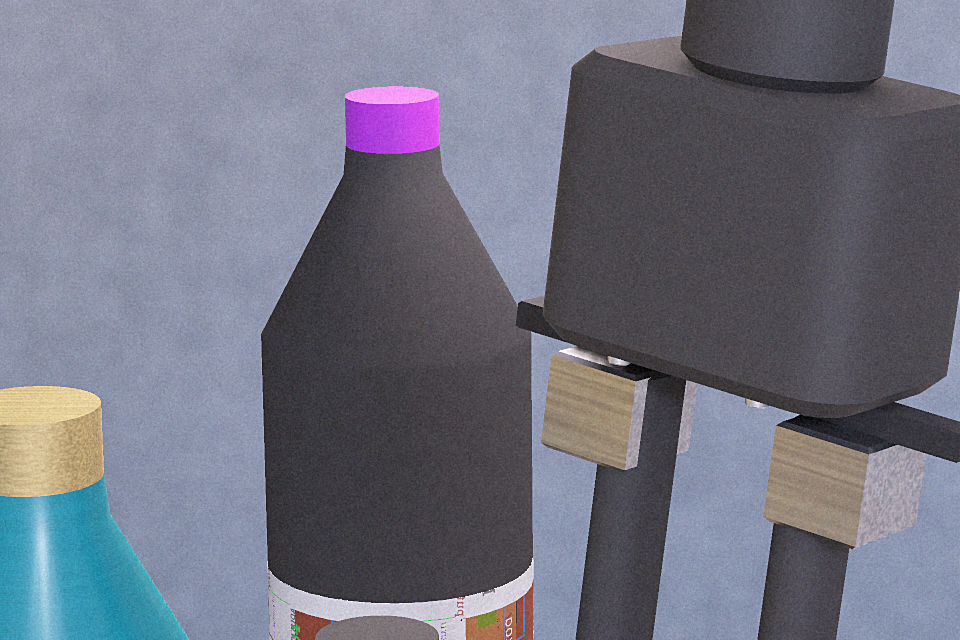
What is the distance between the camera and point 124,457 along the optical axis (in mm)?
3752

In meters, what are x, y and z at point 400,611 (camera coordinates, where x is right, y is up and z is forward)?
(-0.025, -0.093, 1.036)

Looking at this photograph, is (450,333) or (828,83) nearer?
(828,83)

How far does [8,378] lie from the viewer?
3748mm

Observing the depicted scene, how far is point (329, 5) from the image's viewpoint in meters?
3.581

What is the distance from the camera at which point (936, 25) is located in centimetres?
349.0

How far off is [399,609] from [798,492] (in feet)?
1.301

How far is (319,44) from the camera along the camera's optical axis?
3594 mm

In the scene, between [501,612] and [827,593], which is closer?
[827,593]

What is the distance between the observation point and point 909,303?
0.642 meters

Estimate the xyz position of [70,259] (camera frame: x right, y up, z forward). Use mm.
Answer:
(-466, 69, 3700)

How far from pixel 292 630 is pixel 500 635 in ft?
0.222

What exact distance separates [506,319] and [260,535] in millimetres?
2735

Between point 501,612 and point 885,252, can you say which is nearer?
point 885,252

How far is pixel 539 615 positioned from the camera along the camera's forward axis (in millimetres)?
3727

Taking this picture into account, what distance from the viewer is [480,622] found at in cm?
104.7

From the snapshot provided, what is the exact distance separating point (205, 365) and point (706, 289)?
3087mm

